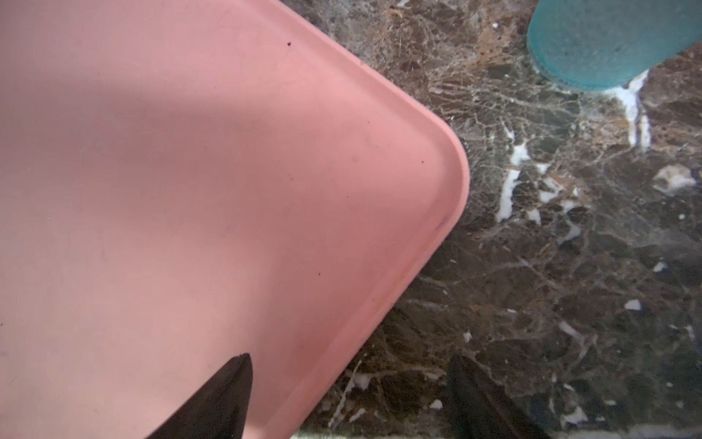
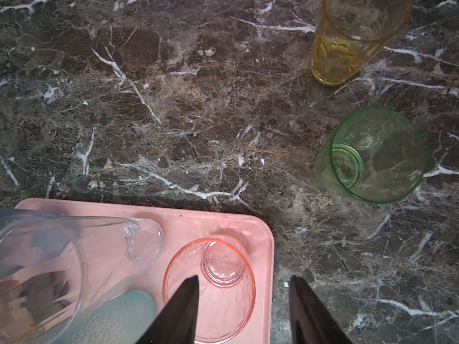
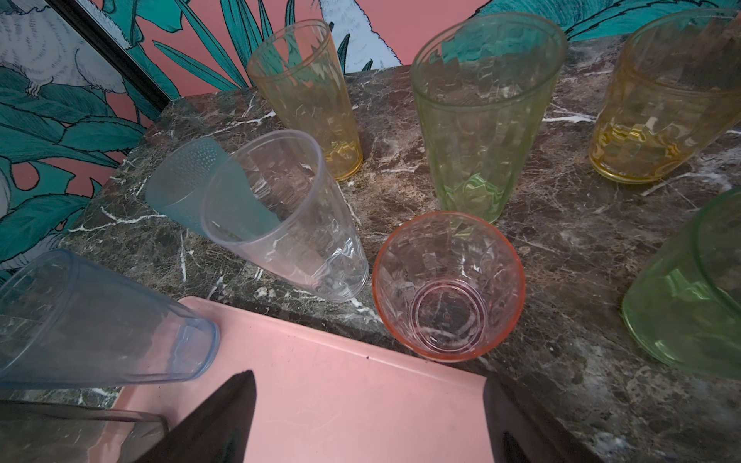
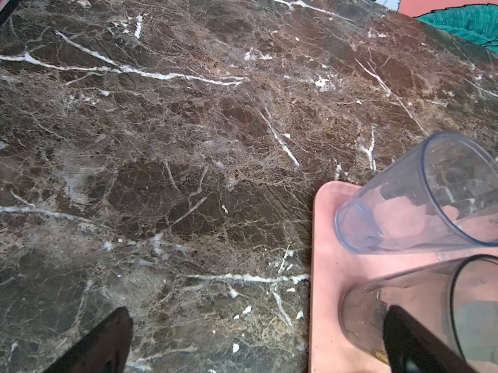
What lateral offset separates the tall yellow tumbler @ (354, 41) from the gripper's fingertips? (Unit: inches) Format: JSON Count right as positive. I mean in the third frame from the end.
{"right_in": 4.4}
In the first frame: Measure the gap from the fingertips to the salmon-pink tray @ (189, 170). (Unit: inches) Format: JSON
{"estimate_in": 5.1}
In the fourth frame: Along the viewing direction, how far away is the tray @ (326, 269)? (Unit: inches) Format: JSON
{"estimate_in": 11.1}
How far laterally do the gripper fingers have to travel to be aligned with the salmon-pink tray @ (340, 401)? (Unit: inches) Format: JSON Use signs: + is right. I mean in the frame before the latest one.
{"right_in": -0.8}
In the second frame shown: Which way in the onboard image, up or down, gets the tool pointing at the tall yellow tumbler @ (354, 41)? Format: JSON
{"estimate": "up"}
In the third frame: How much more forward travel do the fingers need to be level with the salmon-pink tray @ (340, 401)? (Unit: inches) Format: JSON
{"estimate_in": 3.0}
